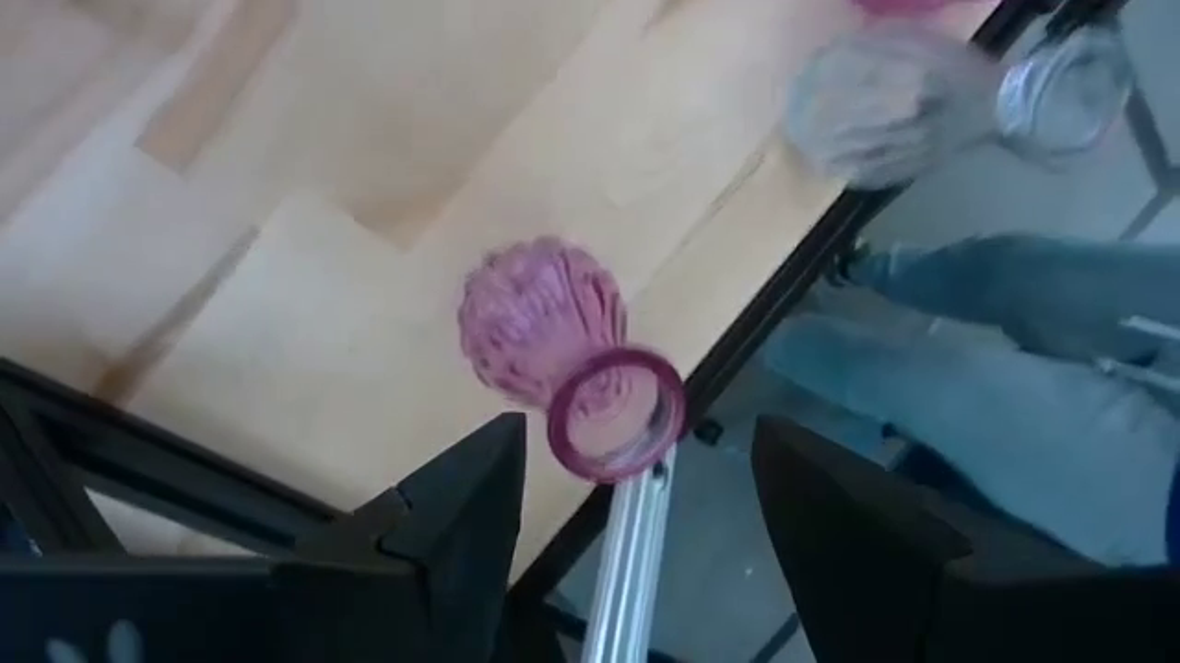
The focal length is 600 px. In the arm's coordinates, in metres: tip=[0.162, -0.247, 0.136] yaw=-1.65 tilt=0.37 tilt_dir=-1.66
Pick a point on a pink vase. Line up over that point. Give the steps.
Pink vase: pixel (542, 310)
Spot straight below the gripper: (574, 360)
Error right in the picture ≈ 0.005 m (as if seen from straight overhead; perspective puts the point's pixel left of the landing spot)
Error up in the picture ≈ -0.002 m
Picture right, in the arm's axes = (cos(yaw), sin(yaw)) = (cos(-1.65), sin(-1.65)) = (-0.079, -0.997)
Picture up, in the arm's axes = (-sin(yaw), cos(yaw)) = (0.997, -0.079)
Move = error right · picture right + error up · picture up = 0.005 · (-0.079, -0.997) + (-0.002) · (0.997, -0.079) = (-0.002, -0.005) m
Target = tip + move = (0.162, -0.247) + (-0.002, -0.005) = (0.160, -0.252) m
Distance to move = √((-0.002)² + (-0.005)²) = 0.005 m
Lined up before the move (within 0.02 m)? 0.005 < 0.02, so yes
